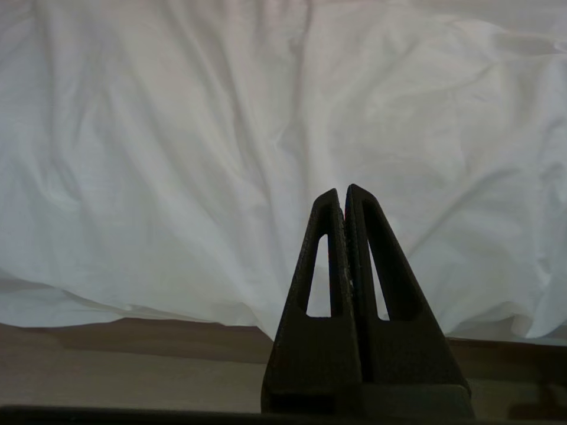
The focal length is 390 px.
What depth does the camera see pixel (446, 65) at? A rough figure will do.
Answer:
Around 41 cm.
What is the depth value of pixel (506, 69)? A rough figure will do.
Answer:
Around 39 cm.
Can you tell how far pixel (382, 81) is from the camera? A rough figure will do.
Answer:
Around 40 cm.
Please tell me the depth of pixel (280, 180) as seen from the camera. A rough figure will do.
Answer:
Around 37 cm.
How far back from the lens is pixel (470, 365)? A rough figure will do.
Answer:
Around 77 cm.
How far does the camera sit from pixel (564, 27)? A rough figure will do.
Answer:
Around 45 cm.
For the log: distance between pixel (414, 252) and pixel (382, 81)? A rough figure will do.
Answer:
Around 19 cm.
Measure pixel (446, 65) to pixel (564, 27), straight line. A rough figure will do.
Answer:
Around 19 cm.
